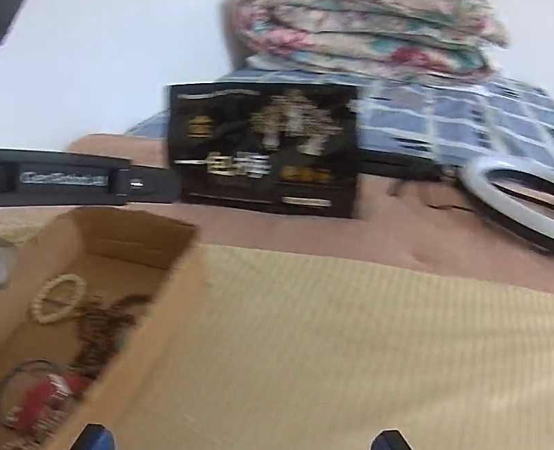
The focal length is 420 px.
Okay, the surface at (38, 365) versus the surface at (360, 32): which one's closer to the camera?

The surface at (38, 365).

depth from camera for the surface at (51, 378)

Approximately 23.1 cm.

Which has the larger depth value, the surface at (466, 420) or the surface at (433, 22)?

The surface at (433, 22).

Tell me how far it is between the surface at (360, 32) and the surface at (38, 365).

Approximately 111.2 cm.

So is the surface at (485, 418) further from the camera than 19 cm, would you say? Answer yes or no.

Yes.

the surface at (273, 253) further than 21 cm from cam
Answer yes or no.

Yes.

How far is the surface at (273, 253) located from the surface at (466, 420)?

Approximately 24.3 cm.

